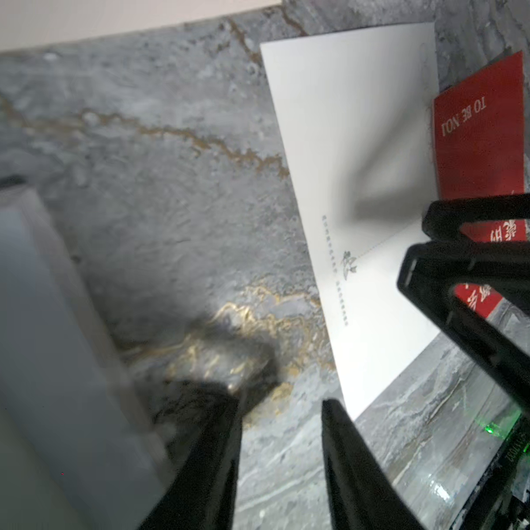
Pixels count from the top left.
To grasp the red card at pixel (479, 118), the jaws have to slide right.
The axial distance from the jaws to the red card at pixel (479, 118) is 11.4 centimetres.
The end-effector-frame vertical offset from the gripper line to the red card at pixel (479, 118) comes out to 7.5 centimetres up.
